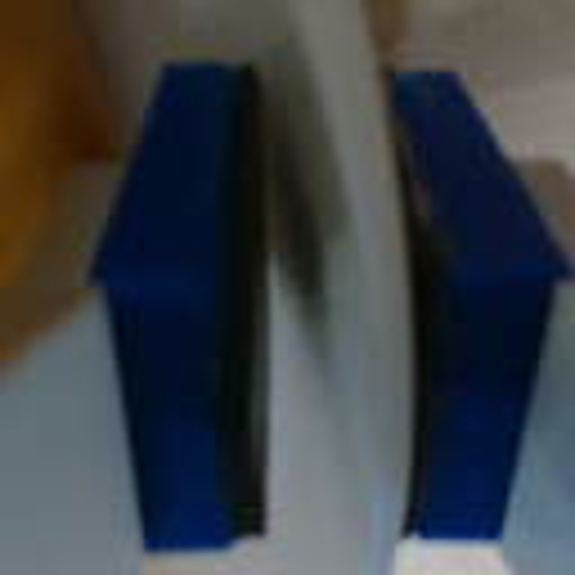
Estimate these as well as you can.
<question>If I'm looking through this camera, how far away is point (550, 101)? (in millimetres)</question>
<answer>94 millimetres, roughly.</answer>
